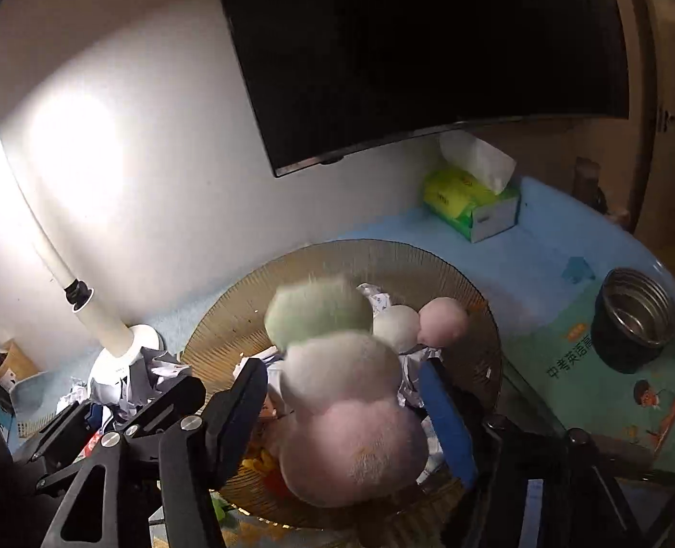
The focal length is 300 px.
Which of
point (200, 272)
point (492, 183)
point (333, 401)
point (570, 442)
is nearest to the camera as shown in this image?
point (570, 442)

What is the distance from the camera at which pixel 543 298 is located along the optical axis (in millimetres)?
286

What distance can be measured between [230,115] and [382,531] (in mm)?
449

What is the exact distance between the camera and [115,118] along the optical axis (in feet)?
0.815

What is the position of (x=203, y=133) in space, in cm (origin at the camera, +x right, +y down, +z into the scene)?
(-16.5, -17.5, 31.1)

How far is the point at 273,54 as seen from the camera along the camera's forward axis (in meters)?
0.206

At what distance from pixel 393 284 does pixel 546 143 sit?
1.757 ft

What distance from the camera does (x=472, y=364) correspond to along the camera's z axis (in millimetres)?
191

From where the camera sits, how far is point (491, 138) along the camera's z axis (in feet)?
1.423

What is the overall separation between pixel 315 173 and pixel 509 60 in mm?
324

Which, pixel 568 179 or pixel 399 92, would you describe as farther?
pixel 568 179

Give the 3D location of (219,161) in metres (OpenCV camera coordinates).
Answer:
(-0.151, -0.145, 0.339)

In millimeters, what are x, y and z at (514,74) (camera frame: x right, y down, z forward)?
(239, -277, 282)

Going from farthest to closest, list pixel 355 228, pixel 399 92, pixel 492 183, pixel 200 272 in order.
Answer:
pixel 355 228 → pixel 200 272 → pixel 492 183 → pixel 399 92

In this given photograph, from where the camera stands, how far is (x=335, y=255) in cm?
31.8

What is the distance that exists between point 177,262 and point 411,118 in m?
0.359

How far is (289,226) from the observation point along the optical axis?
1.396 ft

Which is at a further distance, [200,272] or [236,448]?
[200,272]

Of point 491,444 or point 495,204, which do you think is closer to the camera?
point 491,444

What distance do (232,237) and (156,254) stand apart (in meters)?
0.117

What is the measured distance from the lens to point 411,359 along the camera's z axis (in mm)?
202

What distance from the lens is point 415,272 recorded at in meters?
0.277

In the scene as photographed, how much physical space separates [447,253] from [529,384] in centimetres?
21.2
